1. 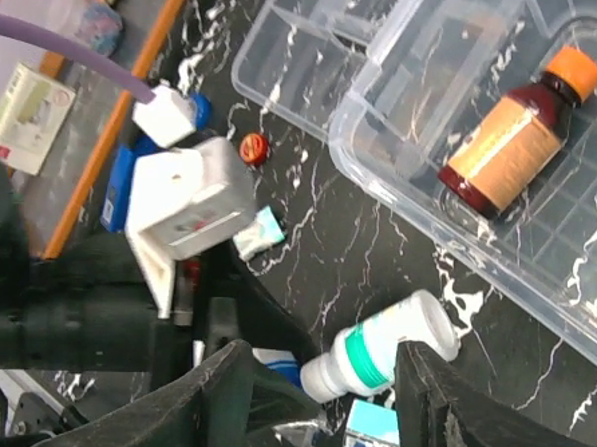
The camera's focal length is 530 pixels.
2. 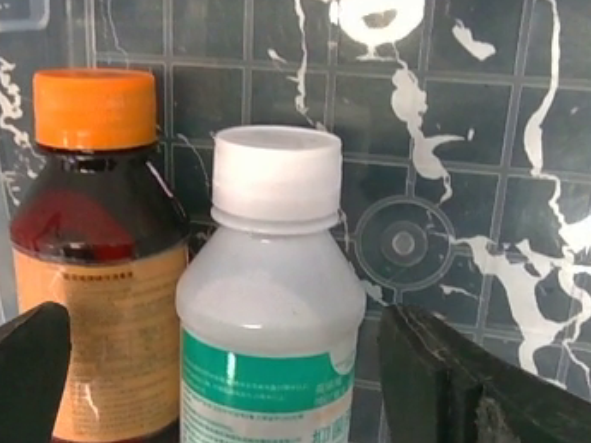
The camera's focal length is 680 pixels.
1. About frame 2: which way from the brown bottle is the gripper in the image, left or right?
right
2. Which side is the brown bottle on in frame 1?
right
